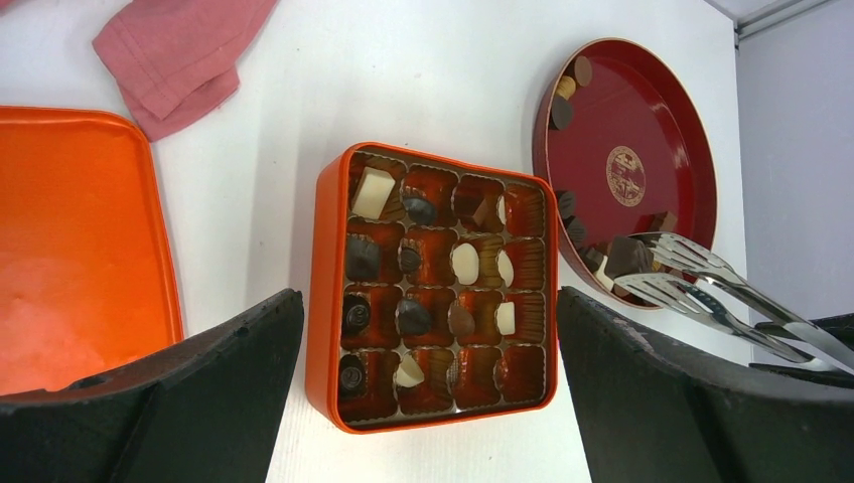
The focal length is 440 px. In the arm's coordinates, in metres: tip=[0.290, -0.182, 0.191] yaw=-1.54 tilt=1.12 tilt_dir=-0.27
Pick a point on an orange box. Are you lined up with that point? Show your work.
Orange box: at (484, 377)
Going straight down, the gripper lands at: (299, 304)
Gap right in the image: about 0.133 m
Gap up in the image: about -0.056 m
Image right, in the arm's axes = (cos(yaw), sin(yaw)) = (cos(-1.54), sin(-1.54)) = (0.031, -1.000)
Image up, in the arm's axes = (-sin(yaw), cos(yaw)) = (1.000, 0.031)
Move = gap right * image right + gap up * image up = 0.133 * (0.031, -1.000) + (-0.056) * (1.000, 0.031) = (-0.052, -0.135) m
Goal = tip + move = (0.290, -0.182) + (-0.052, -0.135) = (0.238, -0.317) m
Length of the move = sqrt((-0.052)^2 + (-0.135)^2) = 0.145 m
Lined up (within 0.02 m)? 0.145 >= 0.02, so no
